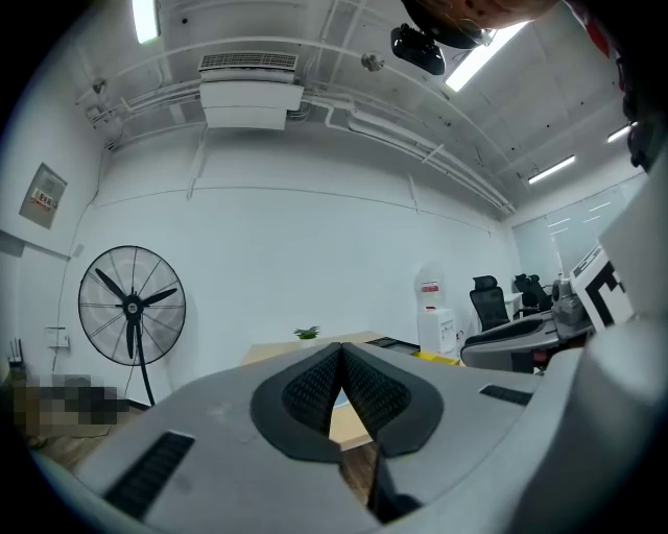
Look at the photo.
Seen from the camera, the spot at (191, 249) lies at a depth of 1.01 meters.
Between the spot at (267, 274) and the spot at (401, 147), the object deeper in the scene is the spot at (401, 147).
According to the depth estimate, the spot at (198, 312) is 0.95 meters from the camera.
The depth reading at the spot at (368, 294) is 1.43 meters.
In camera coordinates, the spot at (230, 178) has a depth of 1.22 meters.
